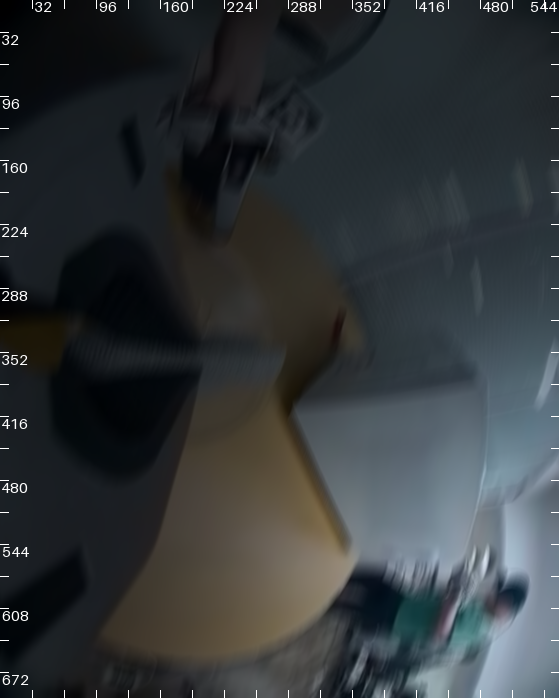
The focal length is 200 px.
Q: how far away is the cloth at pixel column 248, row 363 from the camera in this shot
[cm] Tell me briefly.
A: Approximately 11.5 centimeters.
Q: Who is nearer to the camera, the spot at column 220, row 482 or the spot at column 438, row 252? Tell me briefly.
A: The spot at column 220, row 482 is nearer the lens.
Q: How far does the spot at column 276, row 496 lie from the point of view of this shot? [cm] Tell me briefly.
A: Its depth is about 23.2 centimeters.
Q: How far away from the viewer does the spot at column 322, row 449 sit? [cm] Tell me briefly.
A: The spot at column 322, row 449 sits about 26.1 centimeters away.
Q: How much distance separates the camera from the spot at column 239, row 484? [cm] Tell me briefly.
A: About 20.0 centimeters.
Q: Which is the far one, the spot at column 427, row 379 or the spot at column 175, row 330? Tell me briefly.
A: The more distant is the spot at column 427, row 379.
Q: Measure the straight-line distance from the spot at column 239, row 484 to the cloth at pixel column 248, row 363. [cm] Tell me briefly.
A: Roughly 17.4 centimeters.
